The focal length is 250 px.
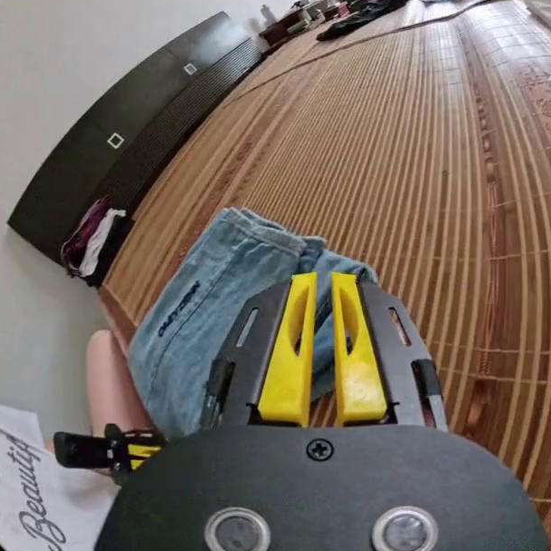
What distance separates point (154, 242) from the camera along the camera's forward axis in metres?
1.217

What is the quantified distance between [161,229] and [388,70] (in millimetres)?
1250

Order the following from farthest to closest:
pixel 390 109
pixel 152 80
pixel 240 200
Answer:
1. pixel 152 80
2. pixel 240 200
3. pixel 390 109

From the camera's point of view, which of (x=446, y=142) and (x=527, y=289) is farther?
(x=446, y=142)

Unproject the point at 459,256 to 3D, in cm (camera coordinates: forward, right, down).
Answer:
(31.2, 27.0, -2.3)

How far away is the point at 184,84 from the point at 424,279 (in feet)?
10.927

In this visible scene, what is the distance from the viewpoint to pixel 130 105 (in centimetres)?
215.3

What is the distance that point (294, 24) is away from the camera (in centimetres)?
263.9

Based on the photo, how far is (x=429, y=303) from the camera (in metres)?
0.318

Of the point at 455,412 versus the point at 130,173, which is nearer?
the point at 455,412

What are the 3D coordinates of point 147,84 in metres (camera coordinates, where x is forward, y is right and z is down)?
(2.201, -1.536, -2.013)

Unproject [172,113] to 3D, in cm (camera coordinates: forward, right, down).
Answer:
(243.6, -123.3, -175.3)

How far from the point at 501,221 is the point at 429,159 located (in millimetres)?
215

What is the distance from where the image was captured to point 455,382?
252mm

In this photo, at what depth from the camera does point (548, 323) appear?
0.188 meters

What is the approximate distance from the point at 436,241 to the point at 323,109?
71.9 centimetres

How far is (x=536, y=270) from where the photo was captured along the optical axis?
0.215 m

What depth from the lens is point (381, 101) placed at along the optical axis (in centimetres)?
61.4

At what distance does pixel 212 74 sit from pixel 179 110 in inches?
28.35

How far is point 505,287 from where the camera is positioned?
0.809ft

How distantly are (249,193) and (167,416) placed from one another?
0.662 metres

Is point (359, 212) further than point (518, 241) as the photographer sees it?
Yes

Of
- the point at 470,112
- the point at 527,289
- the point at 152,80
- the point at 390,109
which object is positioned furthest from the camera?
the point at 152,80
